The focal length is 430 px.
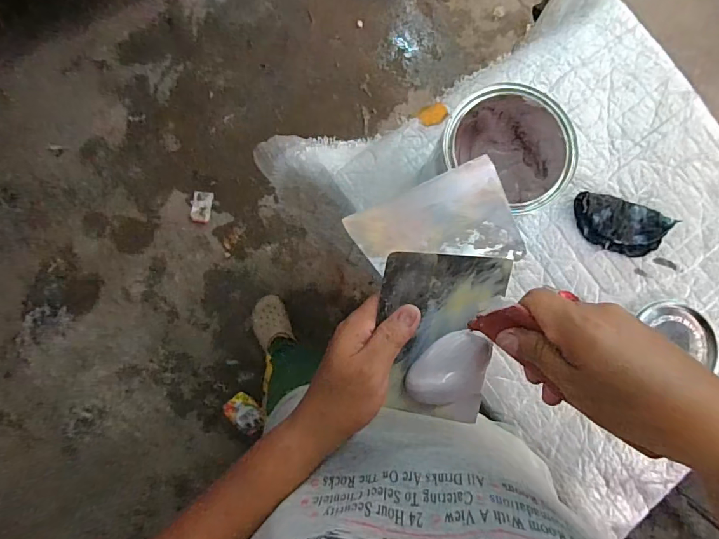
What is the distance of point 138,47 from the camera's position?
1.59 meters

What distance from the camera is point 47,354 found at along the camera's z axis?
4.566 feet

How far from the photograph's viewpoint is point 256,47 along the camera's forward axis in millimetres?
1550

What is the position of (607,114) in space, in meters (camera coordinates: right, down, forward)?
(0.427, -0.266, 0.747)

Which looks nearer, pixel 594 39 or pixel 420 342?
pixel 420 342

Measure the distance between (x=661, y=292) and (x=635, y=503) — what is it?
36.3 centimetres

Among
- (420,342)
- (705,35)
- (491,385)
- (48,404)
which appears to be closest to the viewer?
(420,342)

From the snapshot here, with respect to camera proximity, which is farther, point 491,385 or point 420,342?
point 491,385

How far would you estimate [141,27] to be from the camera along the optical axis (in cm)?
157.5

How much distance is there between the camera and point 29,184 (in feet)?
4.88

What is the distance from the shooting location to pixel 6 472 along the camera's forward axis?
137.4 centimetres

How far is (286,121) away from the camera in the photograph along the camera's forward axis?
149.1 cm

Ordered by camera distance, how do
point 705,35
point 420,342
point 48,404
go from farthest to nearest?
1. point 705,35
2. point 48,404
3. point 420,342

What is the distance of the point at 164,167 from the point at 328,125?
0.58 metres

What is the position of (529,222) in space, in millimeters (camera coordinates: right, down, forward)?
(283, -78, 723)

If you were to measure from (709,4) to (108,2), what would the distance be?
2172 mm

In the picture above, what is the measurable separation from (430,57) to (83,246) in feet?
4.50

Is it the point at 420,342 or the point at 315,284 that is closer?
the point at 420,342

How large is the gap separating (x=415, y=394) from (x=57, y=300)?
4.914 ft

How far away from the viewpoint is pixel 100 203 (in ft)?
4.86

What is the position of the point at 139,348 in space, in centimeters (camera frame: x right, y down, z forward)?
(-73.4, 26.4, 144.7)

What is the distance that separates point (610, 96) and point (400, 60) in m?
0.95

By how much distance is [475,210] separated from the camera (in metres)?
0.37
